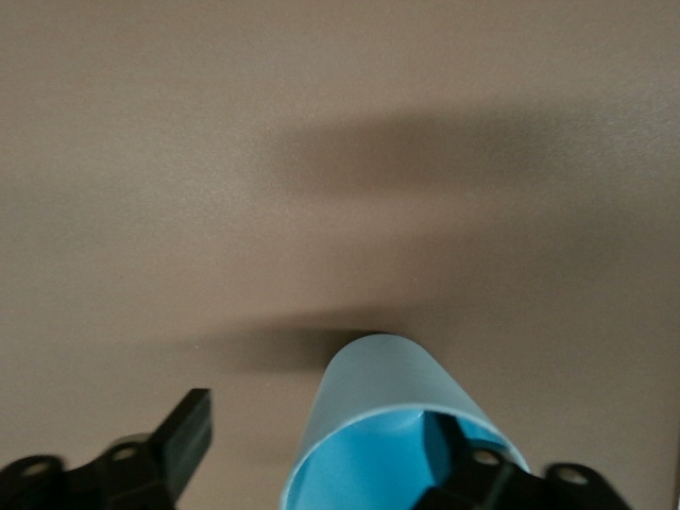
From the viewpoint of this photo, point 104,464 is 0.104 metres away.
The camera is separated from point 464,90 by 0.173 metres.
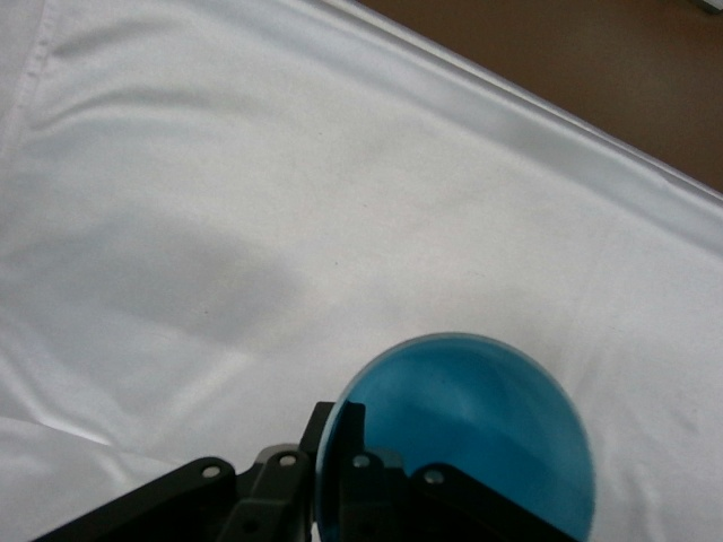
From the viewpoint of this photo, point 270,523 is 0.086 metres away.
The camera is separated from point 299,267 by 0.325 metres.
